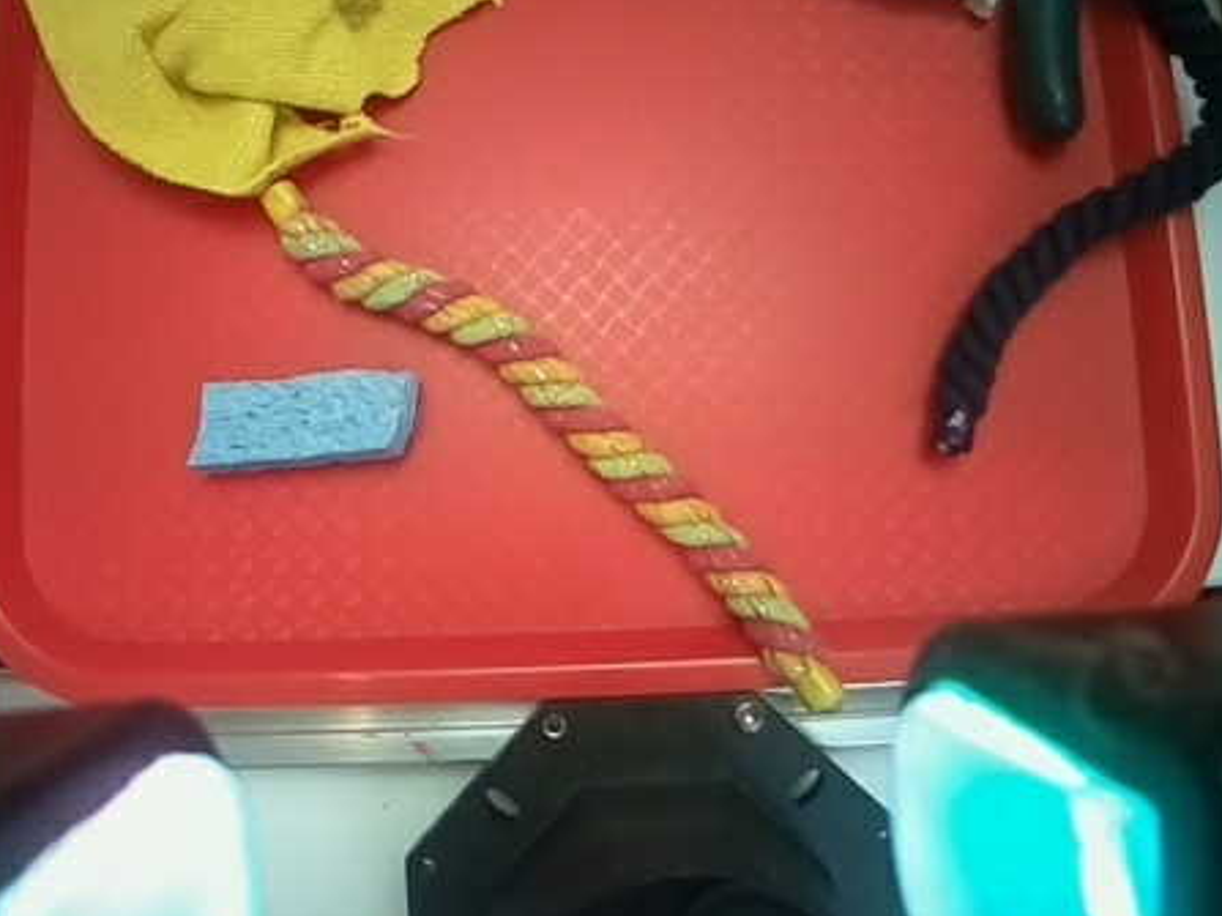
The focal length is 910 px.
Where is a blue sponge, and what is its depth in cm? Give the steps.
Pixel: (307, 422)
Edges: (197, 431), (418, 410)
Size in the image = sqrt((418 - 197)^2 + (431 - 410)^2) = 222 px
Physical size ≈ 6.9 cm
Depth = focal length * physical size / size in the image = 910 * 6.9 / 222 = 28.3 cm
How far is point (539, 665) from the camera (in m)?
0.270
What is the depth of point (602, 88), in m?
0.294
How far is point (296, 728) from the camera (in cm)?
27.7
